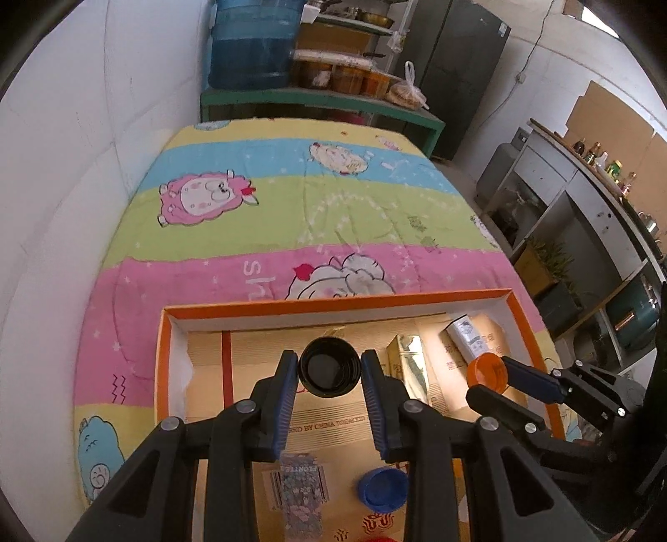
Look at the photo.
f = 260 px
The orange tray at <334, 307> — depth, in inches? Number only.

6.6

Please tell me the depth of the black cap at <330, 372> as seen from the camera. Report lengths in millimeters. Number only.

125

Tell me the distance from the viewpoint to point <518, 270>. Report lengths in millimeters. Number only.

1064

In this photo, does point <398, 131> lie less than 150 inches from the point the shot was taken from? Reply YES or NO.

YES.

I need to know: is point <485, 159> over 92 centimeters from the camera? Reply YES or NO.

YES.

